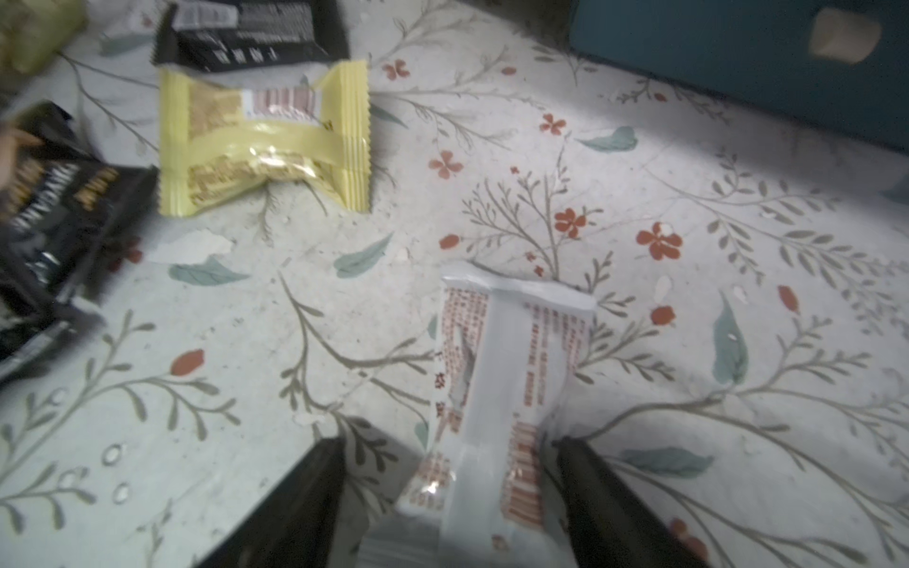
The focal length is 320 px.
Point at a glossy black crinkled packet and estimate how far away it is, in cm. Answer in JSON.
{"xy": [86, 211], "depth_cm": 11.5}
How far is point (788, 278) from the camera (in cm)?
12.2
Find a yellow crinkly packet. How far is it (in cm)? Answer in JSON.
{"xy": [241, 138], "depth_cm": 11.2}
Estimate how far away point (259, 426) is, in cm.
10.3
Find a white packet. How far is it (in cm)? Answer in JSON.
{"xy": [512, 334], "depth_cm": 10.9}
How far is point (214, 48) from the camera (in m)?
0.151
